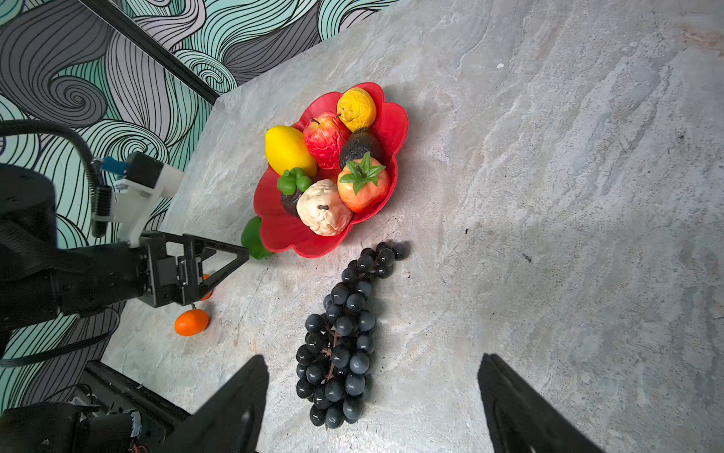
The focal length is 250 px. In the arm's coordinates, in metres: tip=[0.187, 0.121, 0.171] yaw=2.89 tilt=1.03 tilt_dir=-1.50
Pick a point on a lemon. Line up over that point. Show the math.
Lemon: at (355, 107)
Spot straight below the gripper: (458, 365)
Offset right in the picture: about -0.073 m
Offset up in the picture: about 0.282 m
Picture right, in the arm's axes = (cos(yaw), sin(yaw)) = (cos(2.89), sin(2.89)) = (-0.969, 0.249)
Picture up, in the arm's axes = (-sin(yaw), cos(yaw)) = (-0.249, -0.969)
Move = offset right * picture right + offset up * picture up = -0.073 * (-0.969, 0.249) + 0.282 * (-0.249, -0.969) = (0.001, -0.291) m
New position = tip + move = (0.187, 0.121) + (0.001, -0.291) = (0.188, -0.170) m
Distance to move = sqrt(0.001^2 + (-0.291)^2) = 0.291 m
Already lined up (within 0.02 m)? 0.291 >= 0.02, so no
